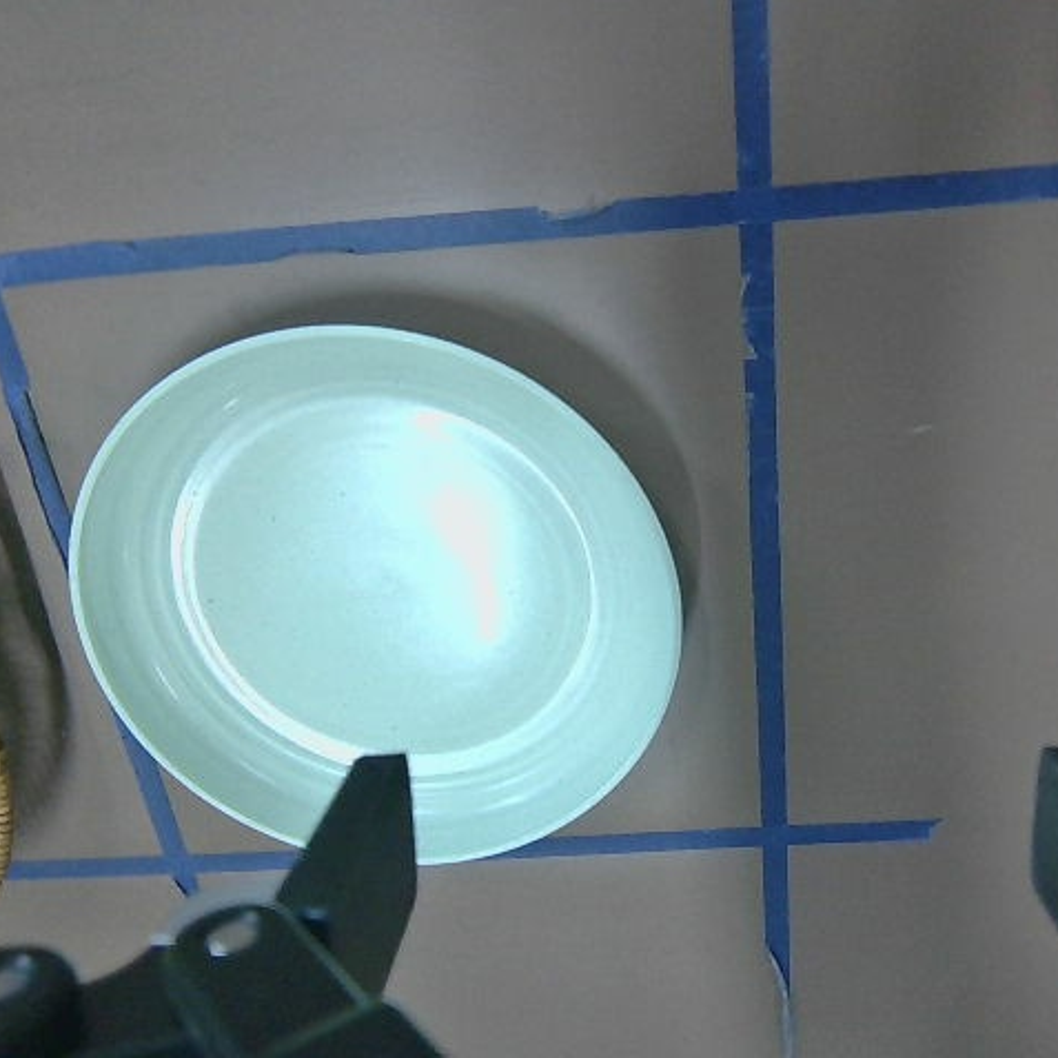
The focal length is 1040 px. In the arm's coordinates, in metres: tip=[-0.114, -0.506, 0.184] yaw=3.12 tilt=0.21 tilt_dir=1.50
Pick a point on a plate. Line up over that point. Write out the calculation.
Plate: at (355, 546)
Spot straight below the gripper: (701, 411)
Offset right in the image: about -0.114 m
Offset up in the image: about -0.044 m
Image right, in the arm's axes = (cos(yaw), sin(yaw)) = (cos(3.12), sin(3.12)) = (-1.000, 0.022)
Image up, in the arm's axes = (-sin(yaw), cos(yaw)) = (-0.022, -1.000)
Move = offset right * image right + offset up * image up = -0.114 * (-1.000, 0.022) + (-0.044) * (-0.022, -1.000) = (0.115, 0.041) m
New position = tip + move = (-0.114, -0.506) + (0.115, 0.041) = (0.001, -0.465) m
Distance to move = sqrt(0.115^2 + 0.041^2) = 0.122 m
Already lined up (within 0.02 m)? 0.122 >= 0.02, so no
